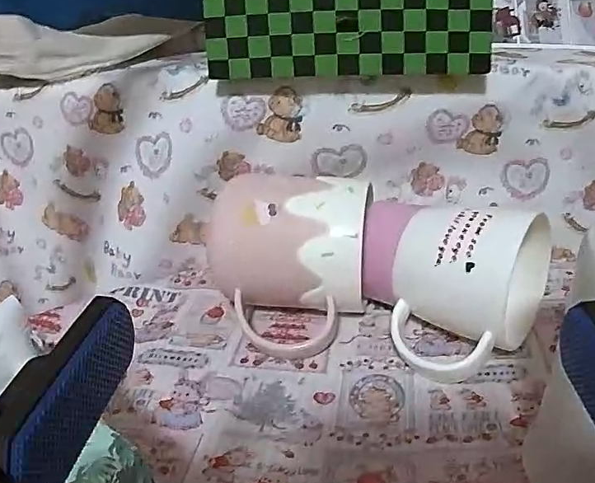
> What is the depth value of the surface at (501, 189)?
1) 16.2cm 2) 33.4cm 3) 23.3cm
2
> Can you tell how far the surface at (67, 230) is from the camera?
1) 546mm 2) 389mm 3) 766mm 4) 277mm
2
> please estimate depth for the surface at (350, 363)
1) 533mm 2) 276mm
2
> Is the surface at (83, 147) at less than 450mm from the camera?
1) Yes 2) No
1
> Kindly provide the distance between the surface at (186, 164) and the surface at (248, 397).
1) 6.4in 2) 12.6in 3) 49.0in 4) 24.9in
1
